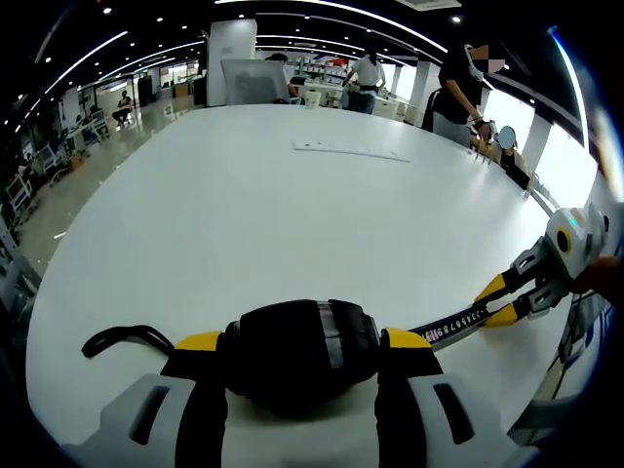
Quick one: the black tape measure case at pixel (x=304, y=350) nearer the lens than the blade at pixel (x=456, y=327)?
Yes
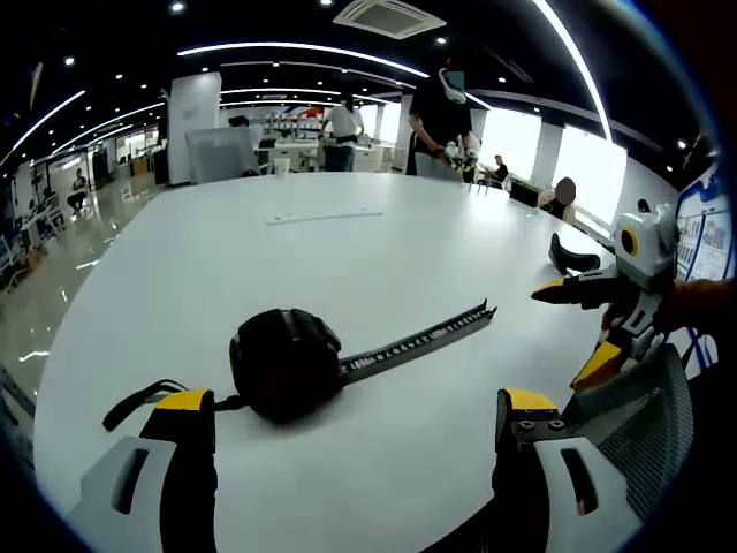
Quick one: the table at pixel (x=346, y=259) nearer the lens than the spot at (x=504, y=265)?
Yes
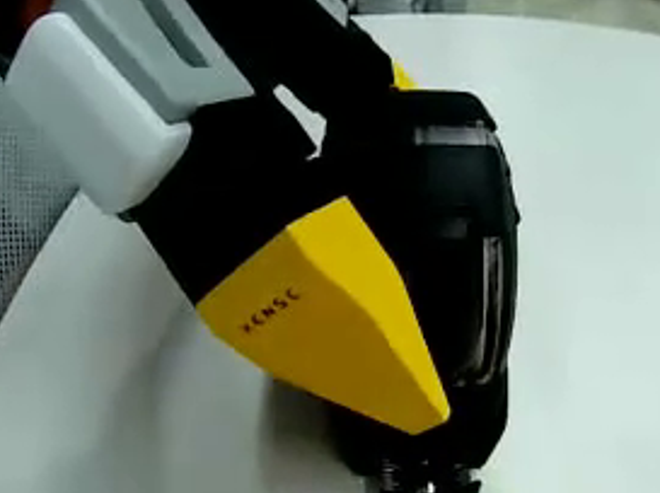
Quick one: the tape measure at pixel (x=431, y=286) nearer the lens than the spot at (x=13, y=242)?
Yes
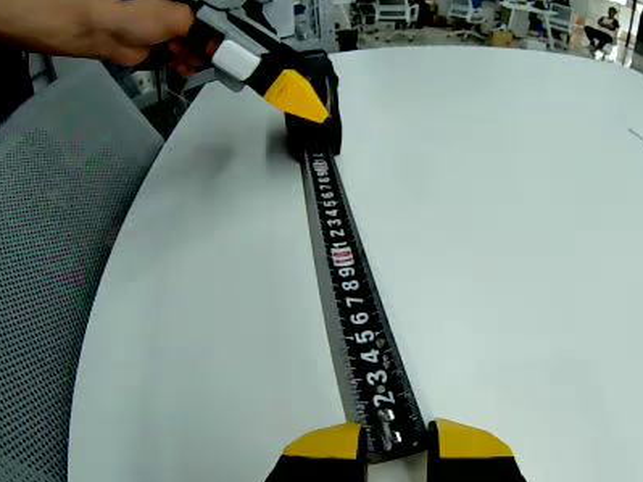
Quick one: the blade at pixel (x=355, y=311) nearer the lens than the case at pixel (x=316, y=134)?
Yes
